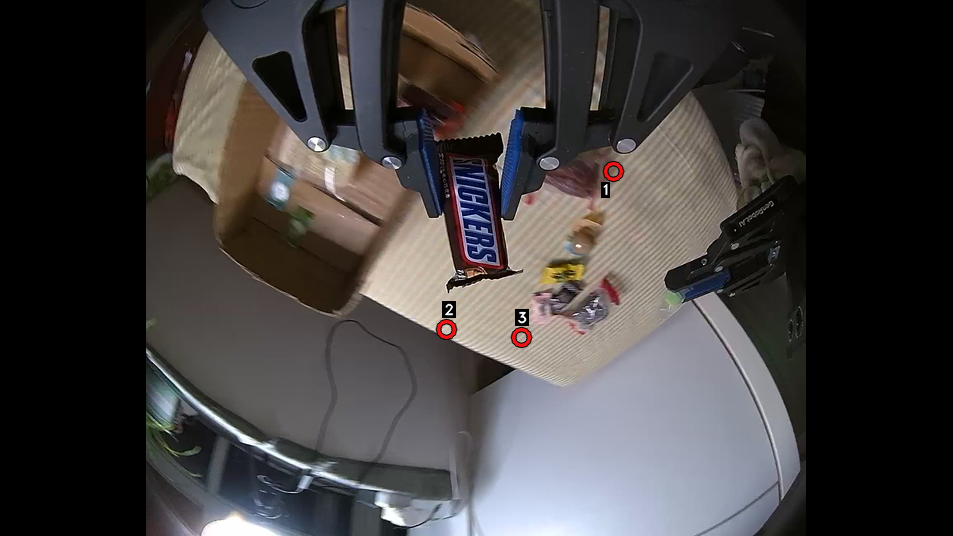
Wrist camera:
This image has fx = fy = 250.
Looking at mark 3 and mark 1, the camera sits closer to mark 1.
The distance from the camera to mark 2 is thirty-three centimetres.
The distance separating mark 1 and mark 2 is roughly twenty-eight centimetres.
